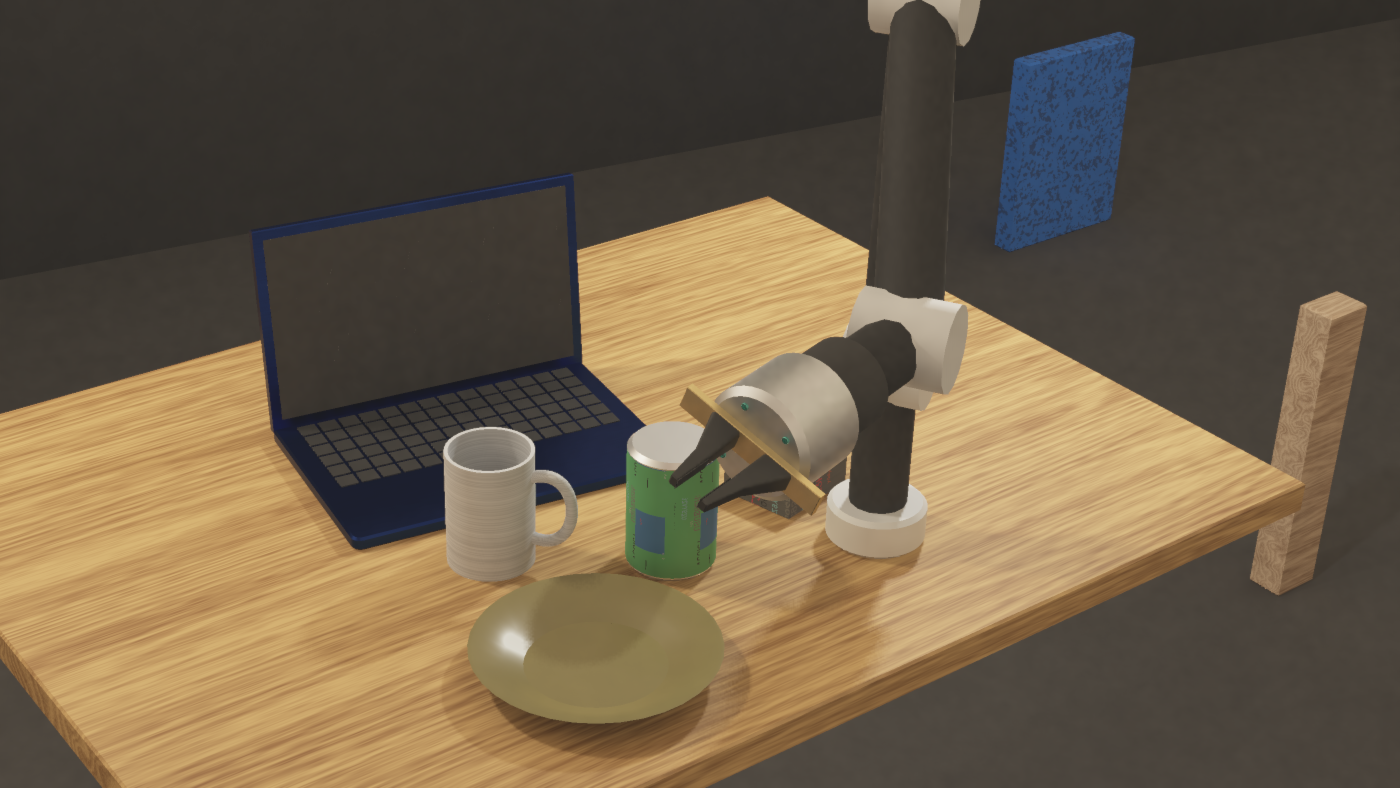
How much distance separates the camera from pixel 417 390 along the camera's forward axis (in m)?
1.944

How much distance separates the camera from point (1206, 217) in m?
4.445

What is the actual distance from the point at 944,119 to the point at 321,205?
9.582 feet

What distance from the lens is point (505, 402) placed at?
76.58 inches

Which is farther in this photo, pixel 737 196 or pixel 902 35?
pixel 737 196

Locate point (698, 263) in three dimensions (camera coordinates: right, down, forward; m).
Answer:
(-0.002, -0.136, 2.244)

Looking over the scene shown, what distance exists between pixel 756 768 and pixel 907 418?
1203 millimetres

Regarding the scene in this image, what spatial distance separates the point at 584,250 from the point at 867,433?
2.050 ft

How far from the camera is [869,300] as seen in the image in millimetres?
1455

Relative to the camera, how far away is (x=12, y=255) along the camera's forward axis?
4.007 m

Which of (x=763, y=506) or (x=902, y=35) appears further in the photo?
(x=763, y=506)

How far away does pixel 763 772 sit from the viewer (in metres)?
2.814

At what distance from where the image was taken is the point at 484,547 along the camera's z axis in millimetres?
1696

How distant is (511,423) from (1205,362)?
2.242 m

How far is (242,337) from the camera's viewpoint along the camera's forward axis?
3.843 metres

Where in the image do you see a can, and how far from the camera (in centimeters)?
(667, 511), 168.5 centimeters

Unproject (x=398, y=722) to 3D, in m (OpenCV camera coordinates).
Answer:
(-0.218, 0.237, 1.550)

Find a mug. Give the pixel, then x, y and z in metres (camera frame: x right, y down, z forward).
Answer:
(496, 504), at (-0.159, 0.086, 1.678)
